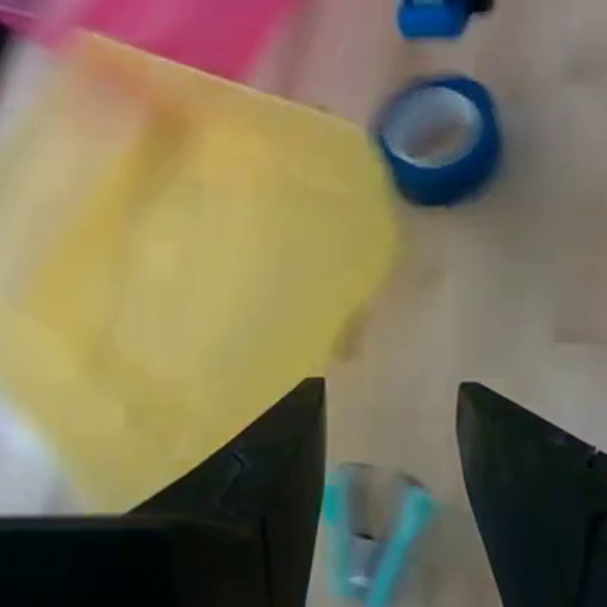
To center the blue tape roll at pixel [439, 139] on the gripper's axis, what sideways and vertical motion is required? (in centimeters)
3.7 right, then 4.2 up
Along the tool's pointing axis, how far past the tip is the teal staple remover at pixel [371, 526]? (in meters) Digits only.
0.089
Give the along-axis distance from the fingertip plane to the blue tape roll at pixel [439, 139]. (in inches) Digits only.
7.3
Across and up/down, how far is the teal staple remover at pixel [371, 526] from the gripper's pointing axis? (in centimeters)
0.2 right, then 11.1 down
